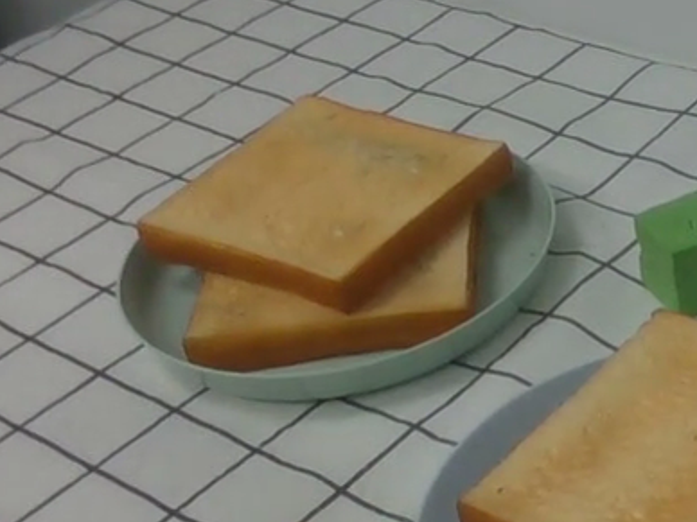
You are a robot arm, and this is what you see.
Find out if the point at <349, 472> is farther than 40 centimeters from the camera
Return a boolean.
true

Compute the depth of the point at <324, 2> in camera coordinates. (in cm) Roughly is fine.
about 97 centimeters

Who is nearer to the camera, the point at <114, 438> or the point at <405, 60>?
the point at <114, 438>

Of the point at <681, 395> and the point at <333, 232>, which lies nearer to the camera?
the point at <681, 395>

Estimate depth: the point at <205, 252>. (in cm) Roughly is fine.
about 72 centimeters

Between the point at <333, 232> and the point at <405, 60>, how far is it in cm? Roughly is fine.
about 22 centimeters

